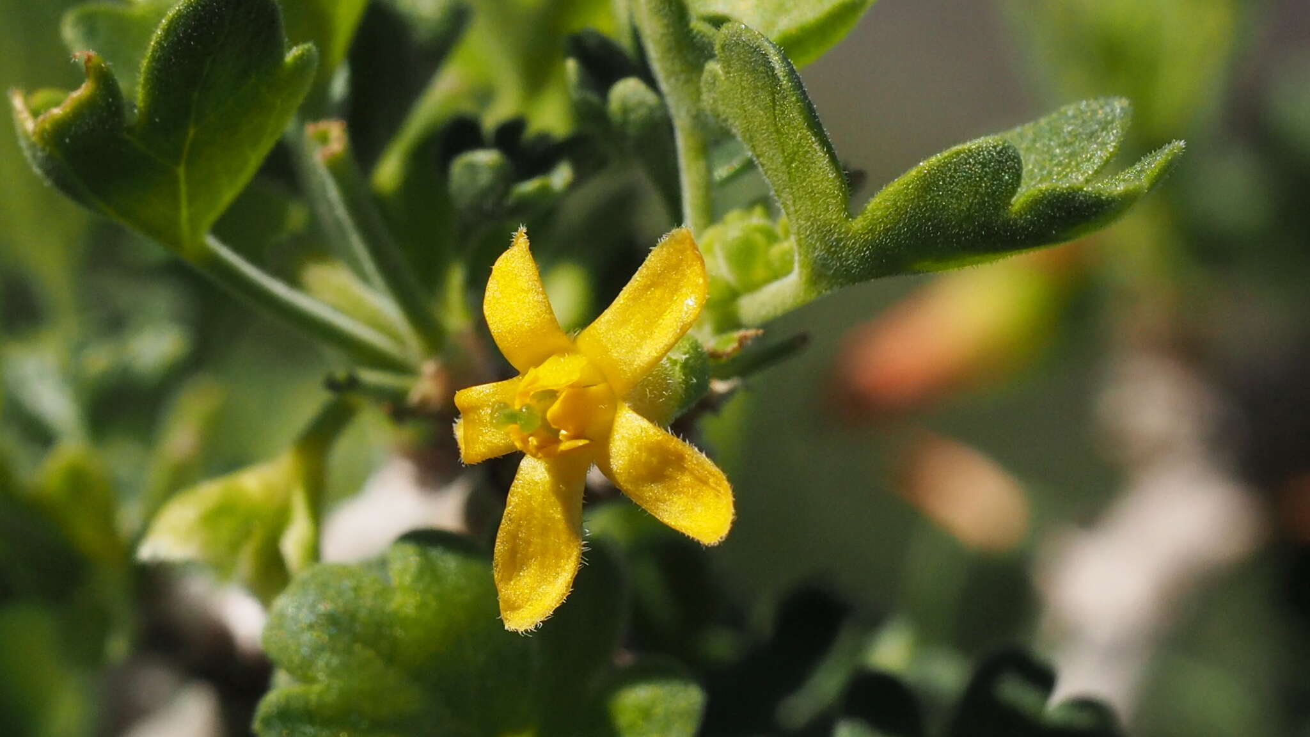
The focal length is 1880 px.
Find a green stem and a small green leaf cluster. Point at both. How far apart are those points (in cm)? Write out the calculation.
Green stem: at (363, 226), depth ≈ 6.5 cm
Small green leaf cluster: at (926, 197), depth ≈ 5.6 cm
Offset in the image plane ≈ 1.8 cm
Depth offset = 6.5 − 5.6 = 0.9 cm
Straight-line distance = √(offset in the image plane² + depth offset²) = √(1.8² + 0.9²) = 2.0 cm
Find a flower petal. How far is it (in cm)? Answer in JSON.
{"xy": [540, 538], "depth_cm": 5.6}
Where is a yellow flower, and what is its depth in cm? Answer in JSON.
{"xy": [584, 421], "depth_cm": 5.6}
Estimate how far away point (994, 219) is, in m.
0.056
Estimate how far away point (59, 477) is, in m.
0.080
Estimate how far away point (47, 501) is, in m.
0.081
